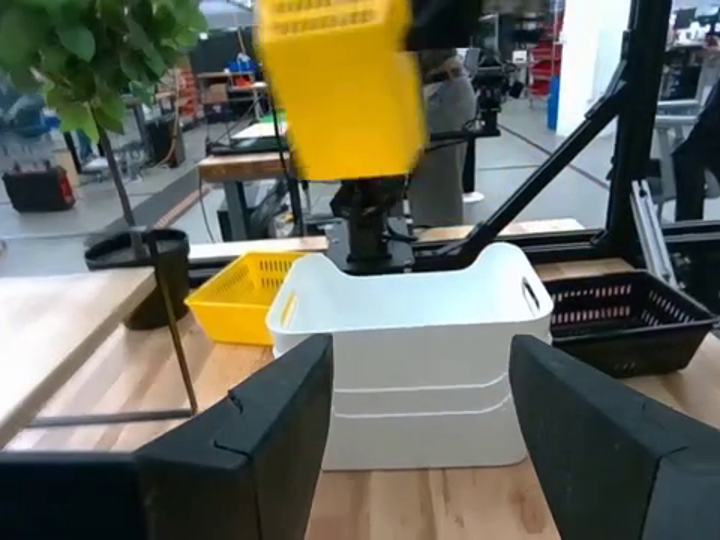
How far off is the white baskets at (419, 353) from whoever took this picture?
12.6 in

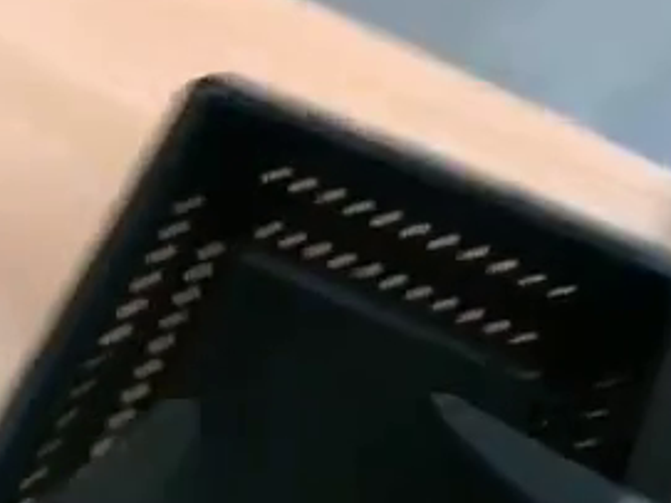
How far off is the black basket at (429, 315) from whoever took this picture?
8.3 in

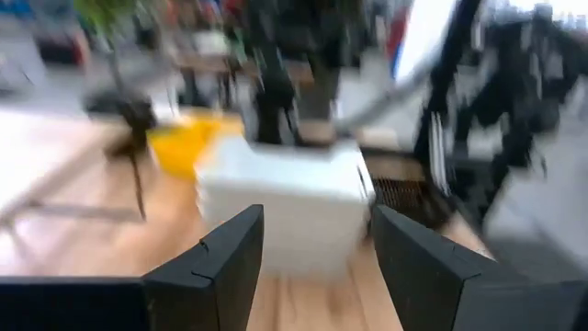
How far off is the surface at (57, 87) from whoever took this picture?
130.5 in

